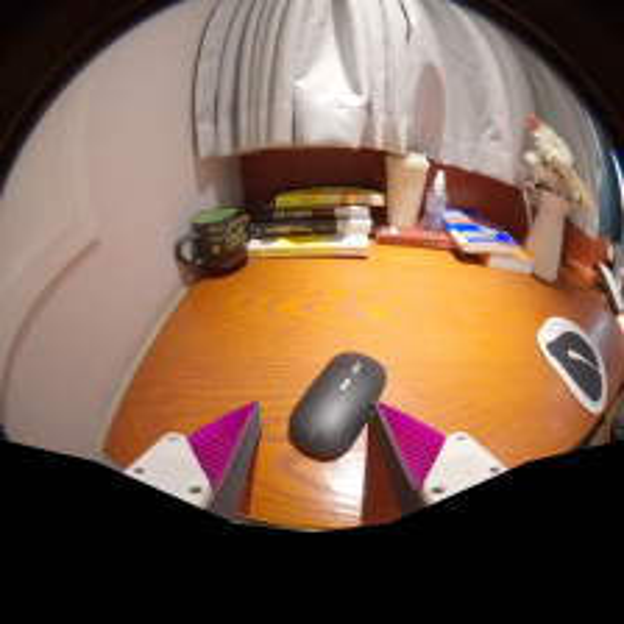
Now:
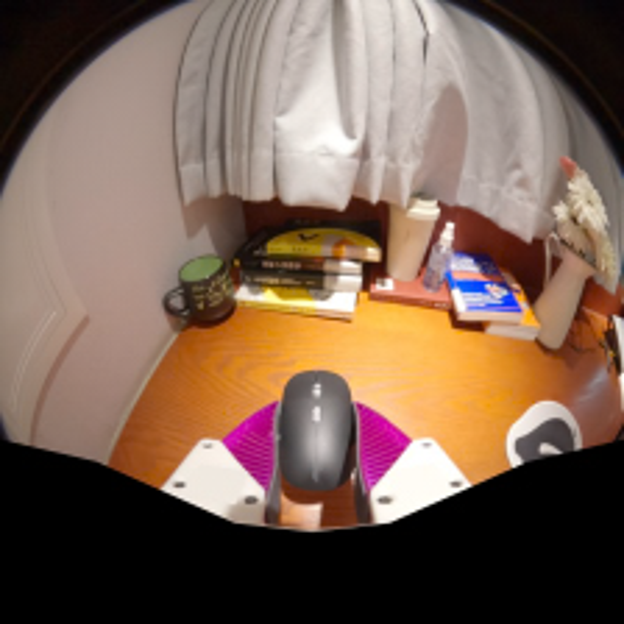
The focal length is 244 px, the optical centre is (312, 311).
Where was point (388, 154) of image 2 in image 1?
[386, 112]
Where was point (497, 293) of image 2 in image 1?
[490, 232]
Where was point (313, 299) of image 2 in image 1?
[328, 241]
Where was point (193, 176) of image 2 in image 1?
[207, 135]
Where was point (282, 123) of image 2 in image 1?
[300, 84]
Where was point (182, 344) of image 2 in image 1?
[193, 295]
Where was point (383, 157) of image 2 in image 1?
[382, 113]
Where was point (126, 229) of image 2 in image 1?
[148, 166]
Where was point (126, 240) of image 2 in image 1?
[146, 177]
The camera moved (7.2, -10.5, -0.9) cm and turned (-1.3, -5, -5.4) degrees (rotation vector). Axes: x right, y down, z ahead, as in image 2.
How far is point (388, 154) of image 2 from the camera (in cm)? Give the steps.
Match in image 1: (386, 112)
Lens distortion: too large to triangulate
Depth by eye ≈ 26.6 cm
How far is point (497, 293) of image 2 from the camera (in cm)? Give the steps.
Match in image 1: (490, 232)
Lens distortion: too large to triangulate
Depth by eye ≈ 36.7 cm
